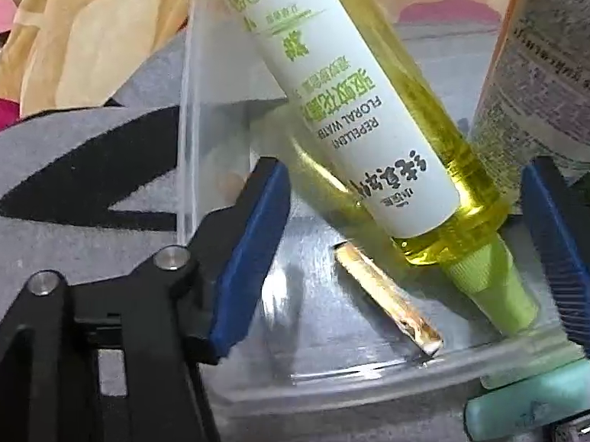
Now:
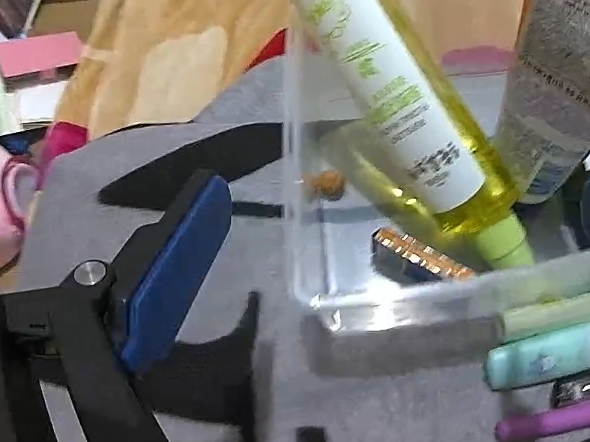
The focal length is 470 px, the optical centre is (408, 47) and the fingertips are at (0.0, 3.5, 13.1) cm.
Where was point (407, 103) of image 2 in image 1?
[351, 96]
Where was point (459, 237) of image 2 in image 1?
[429, 265]
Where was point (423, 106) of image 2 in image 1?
[374, 100]
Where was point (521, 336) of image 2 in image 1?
[509, 381]
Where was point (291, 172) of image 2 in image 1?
[189, 178]
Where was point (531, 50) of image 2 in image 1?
[535, 22]
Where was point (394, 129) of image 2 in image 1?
[336, 130]
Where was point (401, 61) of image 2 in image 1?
[342, 35]
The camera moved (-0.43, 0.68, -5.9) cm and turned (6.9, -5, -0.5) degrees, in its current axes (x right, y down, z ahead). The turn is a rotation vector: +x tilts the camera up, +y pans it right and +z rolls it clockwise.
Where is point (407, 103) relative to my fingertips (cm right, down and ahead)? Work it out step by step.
Match in image 1: (351, 96)
Lens distortion: small
With the camera's turn undone = (351, 96) rotated by (-6.9, 5, 0.5) degrees = (391, 153)
Parallax in y = 153 − 103 = 50 px
Pixels from centre = 153 − 47 = 106 px
Depth = (focal length × move down − pixels from centre × move ahead) / parallax = (470 × 0.68 − 106 × (-5.9)) / 50 = (319.6 − (-625.4)) / 50 = 945 / 50 = 18.9 cm
Right of the camera = (x − centre x) × depth / focal length = (407 − 408) × 18.9 / 470 = 0.0 cm
Down from the camera = (y − centre y) × depth / focal length = (103 − 47) × 18.9 / 470 = 2.3 cm
Offset = (right, down, depth) − fingertips = (0.0, 2.3, 18.9) − (0.0, 3.5, 13.1) = (0.0, -1.2, 5.8) cm
Between the fingers? no
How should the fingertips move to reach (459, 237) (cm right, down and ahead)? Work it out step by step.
Match in image 1: (429, 265)
Lens distortion: large, but it has little effect on this depth
With the camera's turn undone = (429, 265) rotated by (-6.9, 5, 0.5) degrees = (471, 341)
Parallax in y = 341 − 237 = 104 px
Pixels from centre = 341 − 47 = 294 px
Depth = (focal length × move down − pixels from centre × move ahead) / parallax = (470 × 0.68 − 294 × (-5.9)) / 104 = (319.6 − (-1734.6)) / 104 = 2054.2 / 104 = 19.8 cm
Right of the camera ≈ 2.3 cm
Down from the camera ≈ 8.5 cm
Offset = (right, down, depth) − fingertips = (2.3, 8.5, 19.8) − (0.0, 3.5, 13.1) = (2.3, 5.0, 6.7) cm
Between the fingers? no
